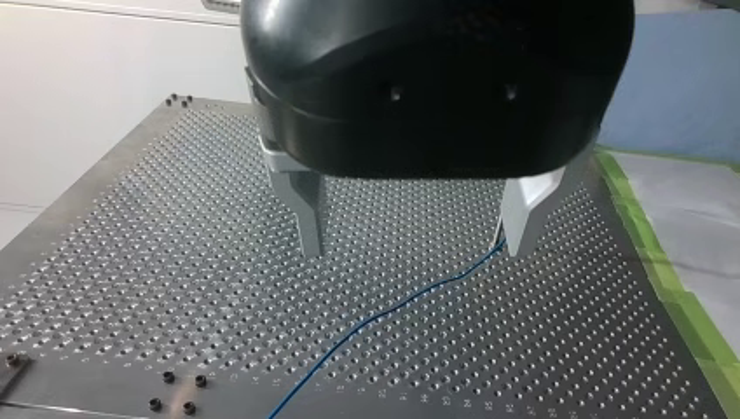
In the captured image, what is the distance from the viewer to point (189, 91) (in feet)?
5.006

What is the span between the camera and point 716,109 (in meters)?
1.172

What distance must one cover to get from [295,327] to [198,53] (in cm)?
115.3

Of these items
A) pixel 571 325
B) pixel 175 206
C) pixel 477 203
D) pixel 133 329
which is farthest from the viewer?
pixel 477 203

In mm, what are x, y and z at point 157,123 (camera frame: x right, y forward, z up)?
(-383, 934, 181)

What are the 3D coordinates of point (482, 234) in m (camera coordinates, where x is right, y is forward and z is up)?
(0.148, 0.736, -0.012)

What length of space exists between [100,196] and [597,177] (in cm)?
78.4

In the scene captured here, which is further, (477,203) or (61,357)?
(477,203)

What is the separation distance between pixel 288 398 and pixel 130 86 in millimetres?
1351

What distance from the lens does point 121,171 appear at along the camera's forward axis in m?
0.786

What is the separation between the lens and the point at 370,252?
2.227 feet

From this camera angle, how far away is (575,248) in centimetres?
72.9

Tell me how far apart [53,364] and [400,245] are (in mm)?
402

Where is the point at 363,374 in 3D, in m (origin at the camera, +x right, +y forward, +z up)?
(-0.012, 0.514, -0.144)

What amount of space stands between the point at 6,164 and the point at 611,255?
1823mm

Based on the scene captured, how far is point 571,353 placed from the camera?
0.563 meters

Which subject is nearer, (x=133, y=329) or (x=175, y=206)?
(x=133, y=329)

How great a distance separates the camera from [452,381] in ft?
1.692

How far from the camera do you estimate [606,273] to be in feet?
2.253

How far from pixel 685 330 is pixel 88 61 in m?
1.585

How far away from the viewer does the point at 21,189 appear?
5.766 ft

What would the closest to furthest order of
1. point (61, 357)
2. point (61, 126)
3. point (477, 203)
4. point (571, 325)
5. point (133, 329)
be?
1. point (61, 357)
2. point (133, 329)
3. point (571, 325)
4. point (477, 203)
5. point (61, 126)

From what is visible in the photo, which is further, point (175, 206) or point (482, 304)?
point (175, 206)
